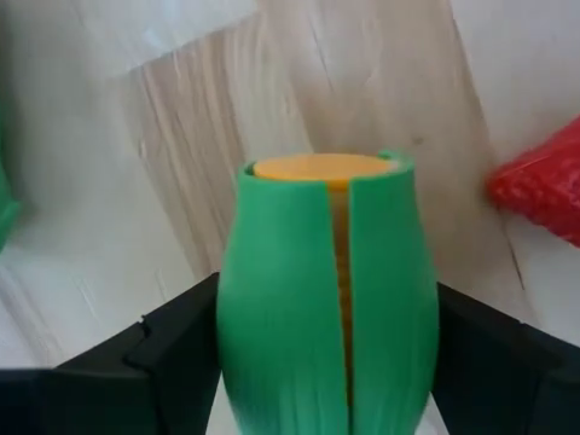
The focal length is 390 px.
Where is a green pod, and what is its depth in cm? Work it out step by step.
Pixel: (280, 331)
Edges: (219, 294), (435, 294)
Apparent span = 435 - 219 = 216 px
Real span: about 4.3 cm
Depth = focal length * real span / apparent span = 390 * 4.3 / 216 = 7.8 cm
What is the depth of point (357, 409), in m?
0.072
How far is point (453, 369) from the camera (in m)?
0.081
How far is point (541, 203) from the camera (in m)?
0.091
